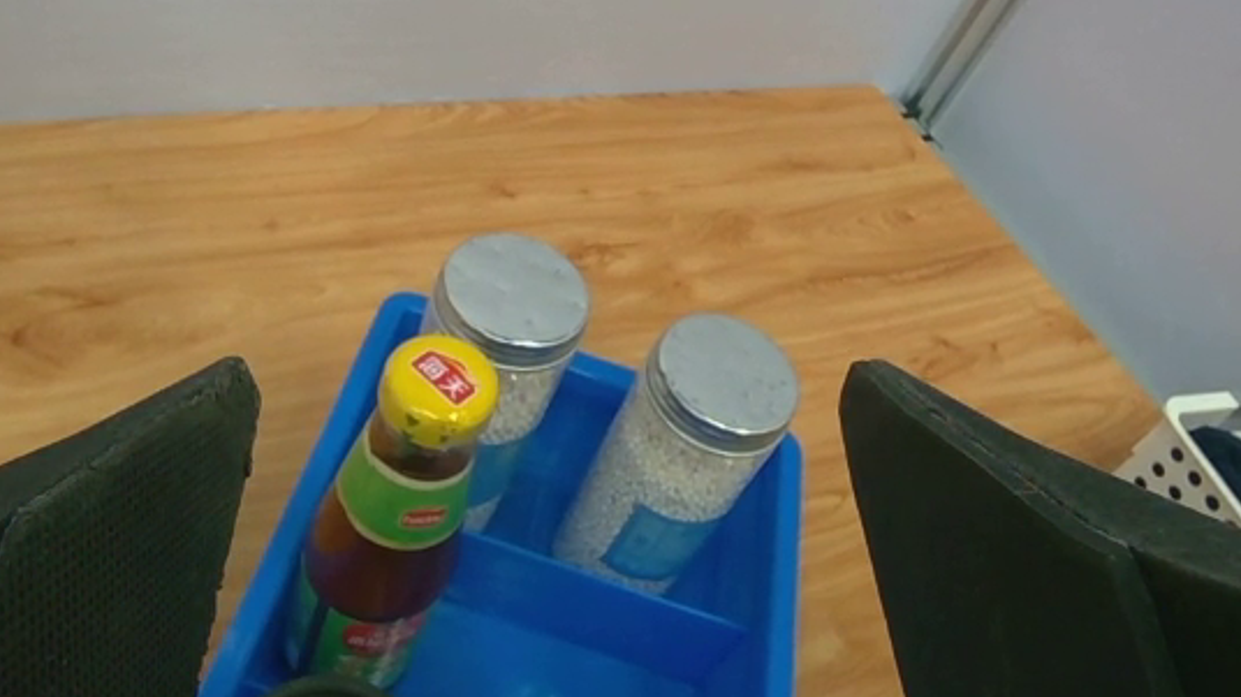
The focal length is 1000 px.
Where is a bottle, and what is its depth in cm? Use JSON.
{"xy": [380, 549], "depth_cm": 31.0}
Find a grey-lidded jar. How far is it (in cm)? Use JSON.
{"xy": [716, 392], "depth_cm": 36.3}
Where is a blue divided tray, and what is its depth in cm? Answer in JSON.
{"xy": [586, 686], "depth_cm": 43.0}
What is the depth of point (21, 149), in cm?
54.7
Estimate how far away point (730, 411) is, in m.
0.358
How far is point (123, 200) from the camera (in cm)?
54.3
